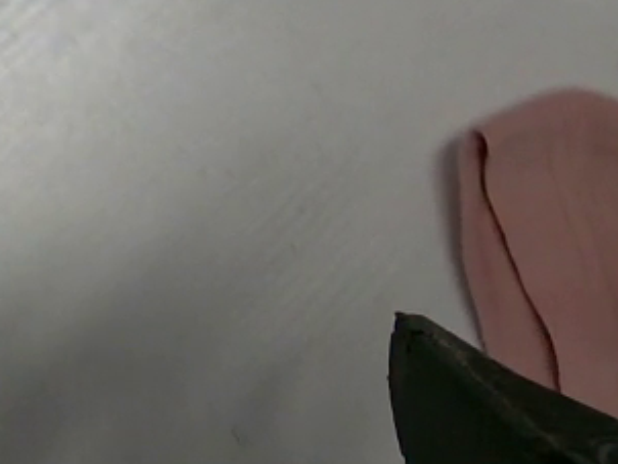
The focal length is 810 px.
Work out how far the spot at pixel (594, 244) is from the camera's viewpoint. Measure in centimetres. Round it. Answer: Roughly 26 centimetres.
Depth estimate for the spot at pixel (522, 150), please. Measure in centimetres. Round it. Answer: The depth is 25 centimetres.
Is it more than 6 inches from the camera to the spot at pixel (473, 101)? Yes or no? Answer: yes
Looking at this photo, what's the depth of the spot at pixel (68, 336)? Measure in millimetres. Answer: Looks like 221 millimetres.
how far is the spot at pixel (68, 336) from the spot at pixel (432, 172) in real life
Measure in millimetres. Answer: Estimated: 118 millimetres.
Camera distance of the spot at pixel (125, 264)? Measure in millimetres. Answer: Close to 224 millimetres.
